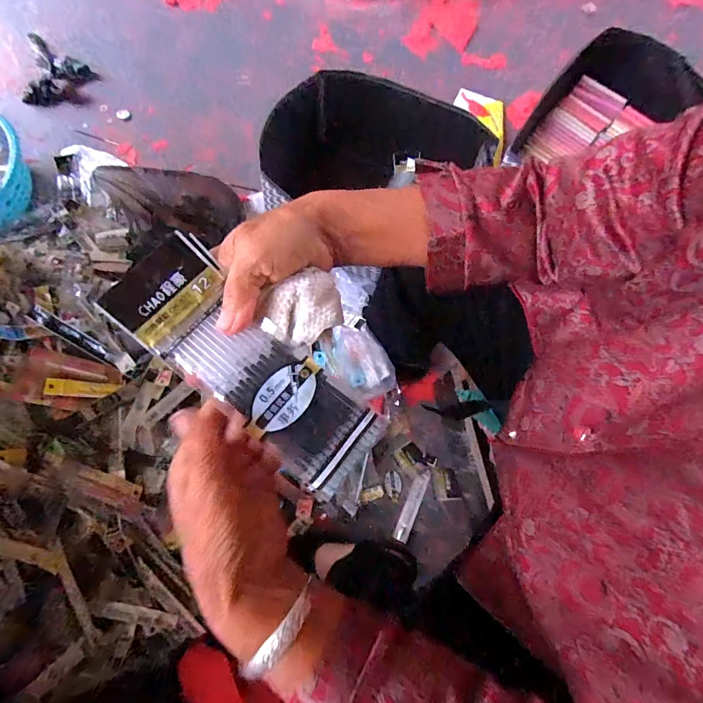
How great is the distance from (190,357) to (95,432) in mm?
552

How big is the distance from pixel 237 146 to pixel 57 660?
1.108 metres

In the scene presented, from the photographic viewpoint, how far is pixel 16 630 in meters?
0.624

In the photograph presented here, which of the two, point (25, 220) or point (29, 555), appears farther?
point (25, 220)

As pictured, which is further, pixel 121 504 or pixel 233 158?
pixel 233 158

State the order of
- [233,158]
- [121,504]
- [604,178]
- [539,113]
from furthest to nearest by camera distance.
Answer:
1. [233,158]
2. [539,113]
3. [121,504]
4. [604,178]

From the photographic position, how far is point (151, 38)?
100.1 centimetres

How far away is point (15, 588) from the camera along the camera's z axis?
65.1 cm

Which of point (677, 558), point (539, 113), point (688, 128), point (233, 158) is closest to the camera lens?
point (677, 558)

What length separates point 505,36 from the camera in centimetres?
104.0

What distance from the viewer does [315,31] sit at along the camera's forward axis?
3.495ft

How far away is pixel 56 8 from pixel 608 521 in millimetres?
1617

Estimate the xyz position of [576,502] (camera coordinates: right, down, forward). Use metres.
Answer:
(0.129, 0.086, 0.217)

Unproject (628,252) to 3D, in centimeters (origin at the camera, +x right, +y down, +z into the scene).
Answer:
(17.5, -6.3, 24.0)

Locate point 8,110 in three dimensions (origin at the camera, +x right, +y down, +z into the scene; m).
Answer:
(-0.852, -0.599, 0.942)

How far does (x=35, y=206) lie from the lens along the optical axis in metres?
0.856

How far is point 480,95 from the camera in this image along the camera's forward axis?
96.7cm

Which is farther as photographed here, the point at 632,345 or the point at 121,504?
the point at 121,504

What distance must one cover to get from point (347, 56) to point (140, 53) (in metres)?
0.547

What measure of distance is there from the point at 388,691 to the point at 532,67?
133.3 cm

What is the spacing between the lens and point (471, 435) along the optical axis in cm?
57.7

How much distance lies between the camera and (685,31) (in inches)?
44.37

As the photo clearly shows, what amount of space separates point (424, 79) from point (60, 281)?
1.000 metres
